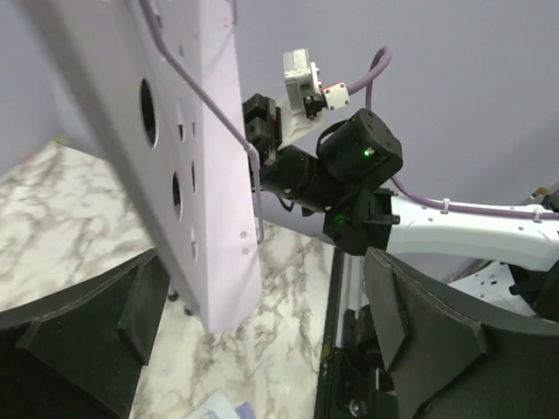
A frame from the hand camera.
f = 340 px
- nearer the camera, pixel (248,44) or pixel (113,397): pixel (113,397)
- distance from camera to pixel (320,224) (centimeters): 84.5
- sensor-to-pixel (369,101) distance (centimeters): 37.9
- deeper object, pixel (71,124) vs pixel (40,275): pixel (71,124)
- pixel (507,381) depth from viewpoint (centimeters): 5.9
